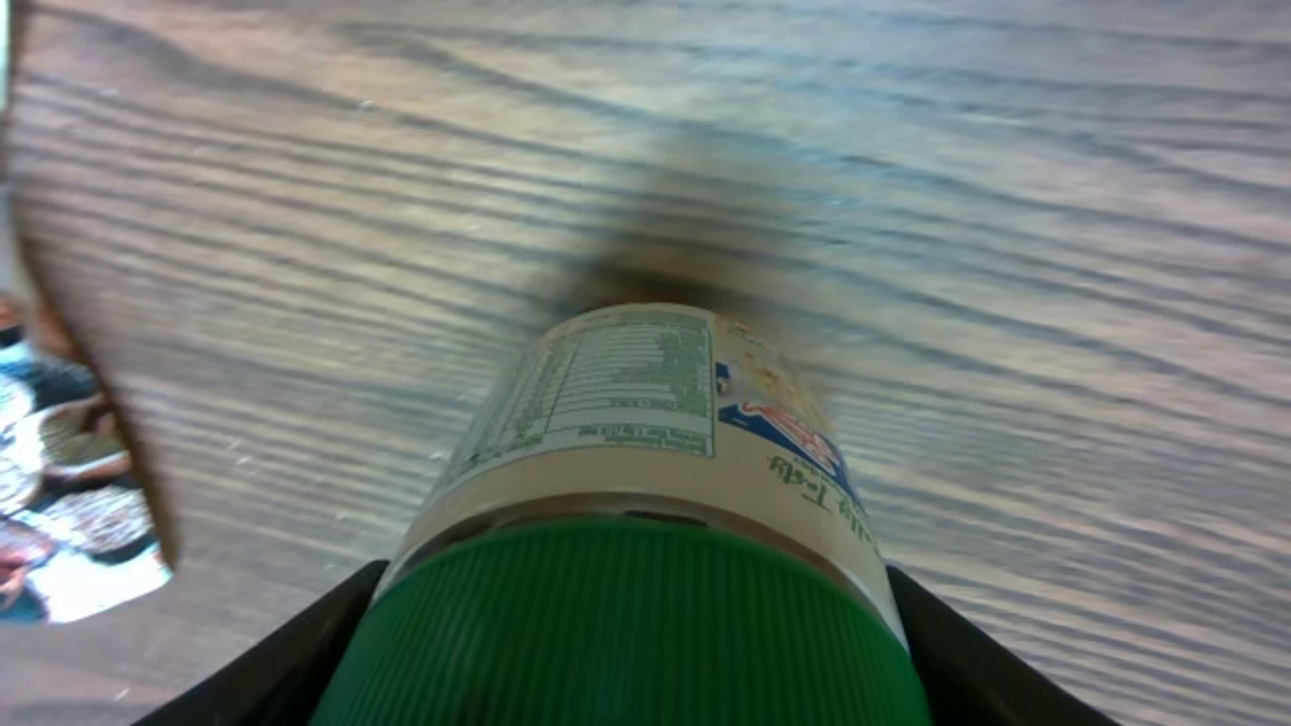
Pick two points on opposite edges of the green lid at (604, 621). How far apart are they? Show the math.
Actual size ≈ 5.2 cm
Opposite edges: (362, 621), (878, 621)
Apparent size = 878 - 362 = 516 px
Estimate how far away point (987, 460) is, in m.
0.13
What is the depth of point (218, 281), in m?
0.14
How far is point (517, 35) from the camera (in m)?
0.13
